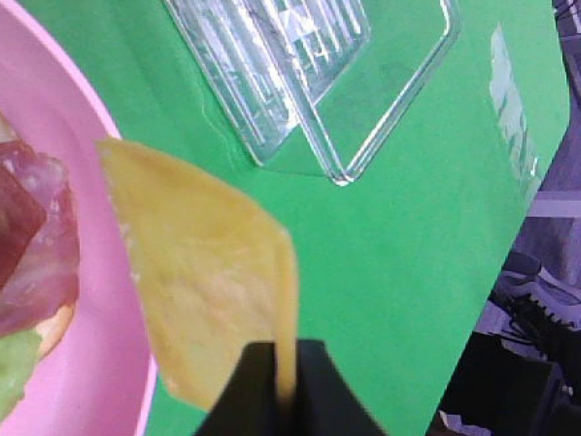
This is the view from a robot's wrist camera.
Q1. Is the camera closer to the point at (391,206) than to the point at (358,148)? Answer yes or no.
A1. No.

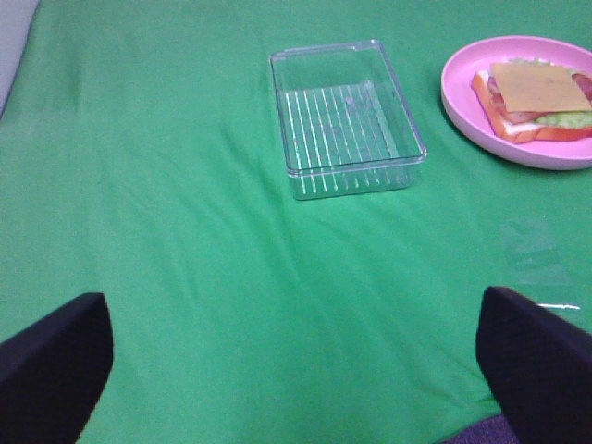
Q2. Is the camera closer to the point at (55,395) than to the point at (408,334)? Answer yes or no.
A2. Yes.

